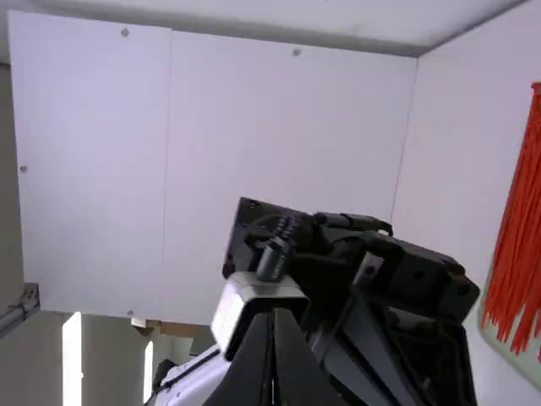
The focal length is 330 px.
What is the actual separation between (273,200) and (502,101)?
0.524 meters

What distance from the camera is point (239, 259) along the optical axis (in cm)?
18.2

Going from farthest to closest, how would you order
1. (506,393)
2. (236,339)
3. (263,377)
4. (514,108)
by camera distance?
(514,108), (506,393), (236,339), (263,377)

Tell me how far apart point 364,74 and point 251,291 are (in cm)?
78.9

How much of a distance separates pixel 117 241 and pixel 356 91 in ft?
2.391

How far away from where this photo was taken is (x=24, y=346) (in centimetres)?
240.9

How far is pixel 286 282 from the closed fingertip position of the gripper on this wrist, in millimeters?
83

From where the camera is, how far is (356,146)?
0.848 meters

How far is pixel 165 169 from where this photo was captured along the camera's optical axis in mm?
843

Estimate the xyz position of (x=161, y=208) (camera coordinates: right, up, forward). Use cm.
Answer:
(-28.8, -0.4, 86.2)

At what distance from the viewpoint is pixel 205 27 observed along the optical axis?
810 millimetres

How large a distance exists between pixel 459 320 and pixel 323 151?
2.282ft

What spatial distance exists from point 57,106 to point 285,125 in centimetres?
56.2

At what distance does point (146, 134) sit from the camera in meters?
0.825

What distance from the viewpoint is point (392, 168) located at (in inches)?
33.87

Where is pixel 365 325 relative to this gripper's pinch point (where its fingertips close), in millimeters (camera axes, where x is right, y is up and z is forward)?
(46, -24, 69)

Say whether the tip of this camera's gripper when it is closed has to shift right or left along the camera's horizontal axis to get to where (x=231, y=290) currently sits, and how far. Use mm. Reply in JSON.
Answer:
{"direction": "left", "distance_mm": 21}

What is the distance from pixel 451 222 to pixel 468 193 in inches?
2.57

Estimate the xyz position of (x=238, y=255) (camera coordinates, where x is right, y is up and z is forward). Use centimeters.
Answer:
(-1.8, -2.7, 18.5)

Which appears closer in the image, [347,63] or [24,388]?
[347,63]

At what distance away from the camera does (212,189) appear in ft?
2.811

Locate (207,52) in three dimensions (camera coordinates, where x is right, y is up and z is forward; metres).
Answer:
(-0.154, 0.371, 0.795)

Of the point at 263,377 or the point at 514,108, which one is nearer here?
the point at 263,377

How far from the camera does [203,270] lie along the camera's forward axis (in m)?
0.899

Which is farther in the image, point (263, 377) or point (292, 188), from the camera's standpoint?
point (292, 188)

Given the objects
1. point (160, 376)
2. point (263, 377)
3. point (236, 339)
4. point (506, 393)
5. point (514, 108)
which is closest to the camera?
point (263, 377)

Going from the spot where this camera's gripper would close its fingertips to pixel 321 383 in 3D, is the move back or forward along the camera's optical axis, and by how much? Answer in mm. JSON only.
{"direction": "back", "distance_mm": 38}
